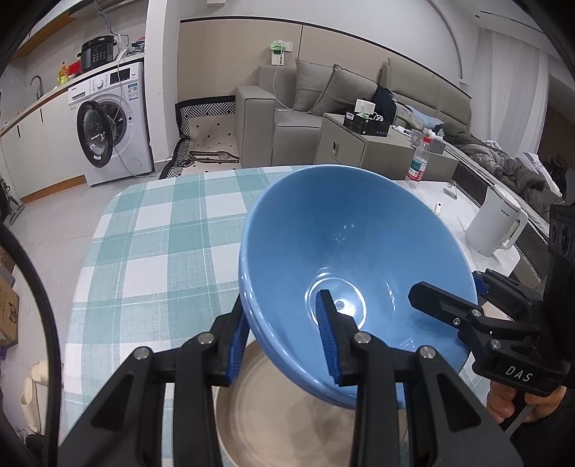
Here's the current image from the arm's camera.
Which is farther from the spot the photo was taken from, the round beige plate near 288,413 or the spot at pixel 221,421?
The round beige plate near 288,413.
distance camera the spot at pixel 255,149
Round it.
1.28 meters.
What is the depth value of the spot at pixel 187,225? Round it.
0.37 meters.
Calculate the distance from the spot at pixel 221,421 to the round beige plate near 288,413. Round it.
0.07 meters.
More than 0.7 meters between the camera and the spot at pixel 316,73? True or false?
True.
